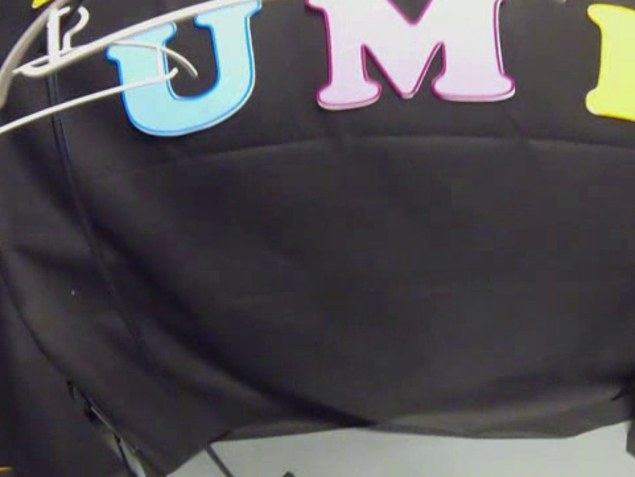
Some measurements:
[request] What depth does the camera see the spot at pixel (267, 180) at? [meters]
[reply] 0.772 m
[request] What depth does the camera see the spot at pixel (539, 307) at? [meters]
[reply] 0.792 m
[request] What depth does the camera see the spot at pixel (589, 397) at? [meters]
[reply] 0.925 m
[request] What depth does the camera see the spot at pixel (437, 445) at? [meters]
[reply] 1.018 m
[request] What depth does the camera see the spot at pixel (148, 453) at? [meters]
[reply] 1.103 m
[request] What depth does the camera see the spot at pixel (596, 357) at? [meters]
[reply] 0.837 m
